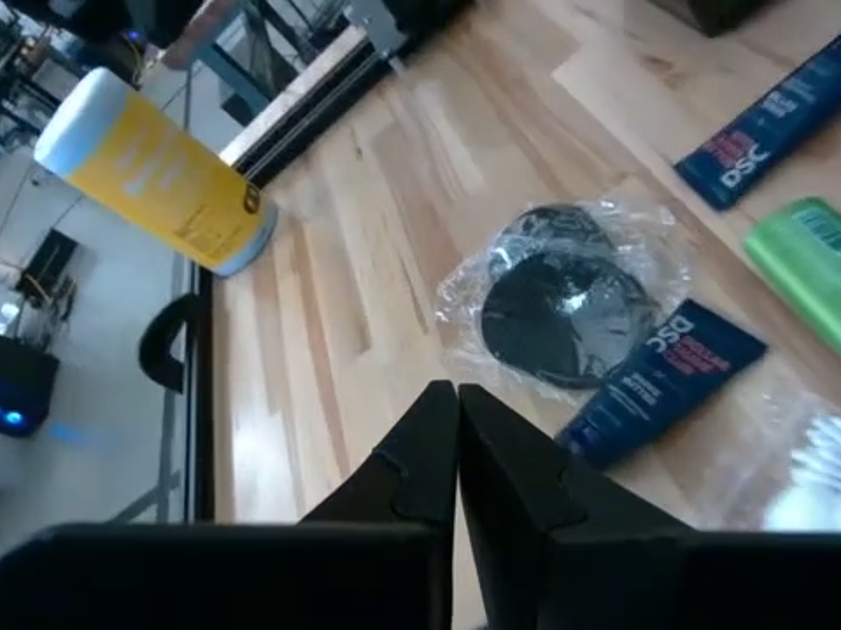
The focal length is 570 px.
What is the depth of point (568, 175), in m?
0.392
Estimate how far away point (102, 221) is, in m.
4.436
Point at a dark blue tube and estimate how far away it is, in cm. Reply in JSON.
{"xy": [838, 76], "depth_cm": 27.7}
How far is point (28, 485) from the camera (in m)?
2.980
